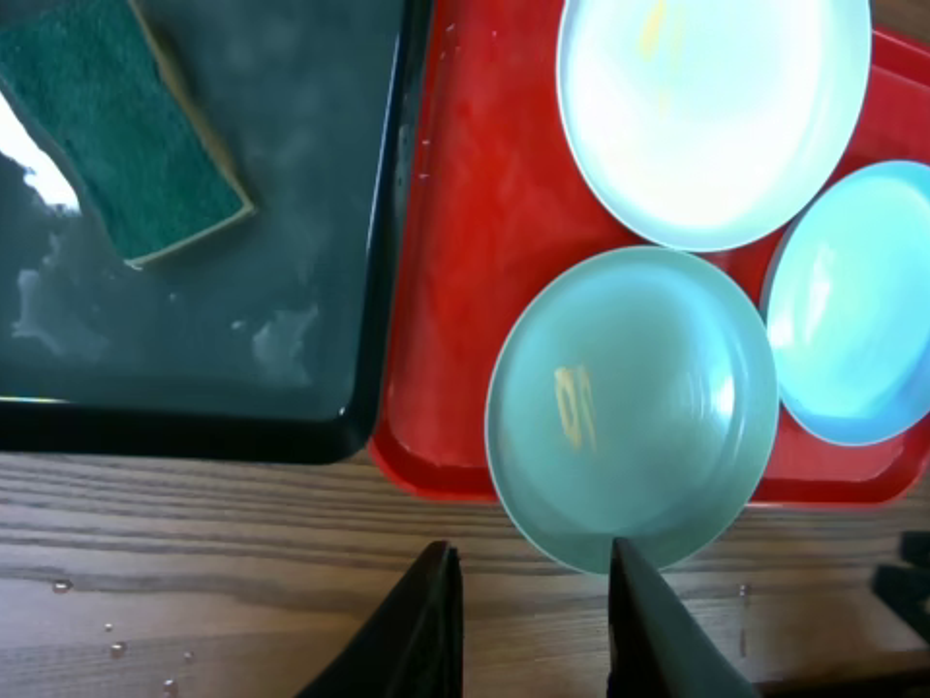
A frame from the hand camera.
> lateral offset of the green sponge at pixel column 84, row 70 from the gripper fingers? (in cm)
Left: 16.9 cm.
> Distance from the jaw tips to the green sponge along the approach axis? (in cm)
About 18.4 cm.
